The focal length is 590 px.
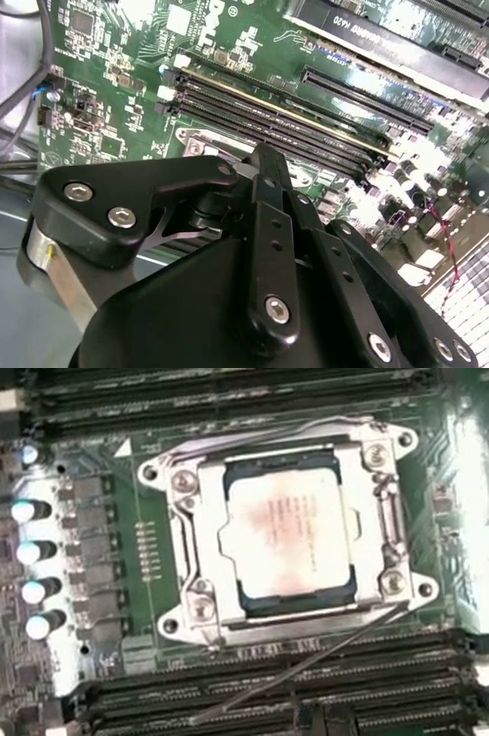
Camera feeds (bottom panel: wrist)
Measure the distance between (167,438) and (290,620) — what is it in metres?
0.080

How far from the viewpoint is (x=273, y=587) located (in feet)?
0.694

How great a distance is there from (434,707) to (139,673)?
109mm

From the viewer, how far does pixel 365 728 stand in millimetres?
217

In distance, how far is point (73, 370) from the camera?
0.213 m

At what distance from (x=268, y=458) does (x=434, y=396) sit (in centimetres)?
6.8

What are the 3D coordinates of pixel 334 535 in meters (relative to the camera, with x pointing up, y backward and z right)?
(0.006, -0.209, 0.032)

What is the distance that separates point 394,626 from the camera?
0.218m

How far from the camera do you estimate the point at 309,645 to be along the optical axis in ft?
0.717

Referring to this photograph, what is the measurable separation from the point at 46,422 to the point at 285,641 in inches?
4.61

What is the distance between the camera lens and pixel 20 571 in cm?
22.1

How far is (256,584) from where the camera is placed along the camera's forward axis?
21.2 centimetres

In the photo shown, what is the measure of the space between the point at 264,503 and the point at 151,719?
8.9 centimetres

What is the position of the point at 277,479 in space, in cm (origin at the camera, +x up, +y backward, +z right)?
(2.6, -20.8, 1.2)

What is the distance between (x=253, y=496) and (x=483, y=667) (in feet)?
0.329

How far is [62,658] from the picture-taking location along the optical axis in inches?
8.81

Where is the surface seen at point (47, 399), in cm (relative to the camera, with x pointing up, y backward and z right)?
(5.5, -21.2, -7.0)

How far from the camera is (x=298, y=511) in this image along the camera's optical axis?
0.209 meters
